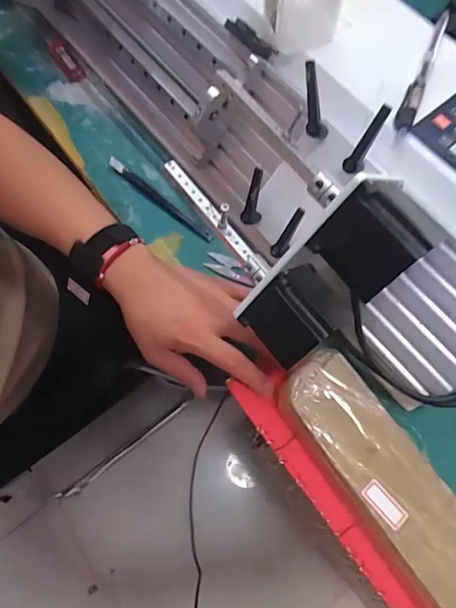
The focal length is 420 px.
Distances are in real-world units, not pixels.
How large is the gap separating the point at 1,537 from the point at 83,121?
96.0 cm

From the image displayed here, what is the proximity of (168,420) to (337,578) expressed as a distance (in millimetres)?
532

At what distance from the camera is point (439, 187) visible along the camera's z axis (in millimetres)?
333

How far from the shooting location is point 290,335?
0.989ft

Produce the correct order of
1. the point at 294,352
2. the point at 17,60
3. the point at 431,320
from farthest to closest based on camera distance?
the point at 17,60 → the point at 431,320 → the point at 294,352

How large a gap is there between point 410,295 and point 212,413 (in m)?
0.81

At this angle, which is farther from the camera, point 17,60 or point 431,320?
point 17,60

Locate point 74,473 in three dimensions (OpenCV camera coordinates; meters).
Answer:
(-0.380, 0.420, 1.032)

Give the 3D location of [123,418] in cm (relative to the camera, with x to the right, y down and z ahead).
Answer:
(-27.7, 30.3, 109.9)

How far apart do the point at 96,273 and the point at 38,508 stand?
33.31 inches

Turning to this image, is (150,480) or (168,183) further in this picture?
(150,480)

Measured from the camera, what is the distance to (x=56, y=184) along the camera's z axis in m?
0.40

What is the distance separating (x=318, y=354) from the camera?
0.34 metres

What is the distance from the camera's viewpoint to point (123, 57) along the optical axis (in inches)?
18.84

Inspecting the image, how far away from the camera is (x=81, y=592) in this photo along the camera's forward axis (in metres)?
0.97

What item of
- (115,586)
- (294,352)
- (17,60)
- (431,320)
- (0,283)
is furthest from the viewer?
(115,586)

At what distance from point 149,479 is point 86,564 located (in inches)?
9.26

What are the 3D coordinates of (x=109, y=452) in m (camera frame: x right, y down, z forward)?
(-0.305, 0.382, 1.073)

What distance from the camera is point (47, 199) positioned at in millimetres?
393

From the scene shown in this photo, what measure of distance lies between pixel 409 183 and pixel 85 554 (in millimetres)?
1093

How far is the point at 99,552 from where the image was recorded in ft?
3.33

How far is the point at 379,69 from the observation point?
386mm

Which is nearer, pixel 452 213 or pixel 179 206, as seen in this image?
pixel 452 213
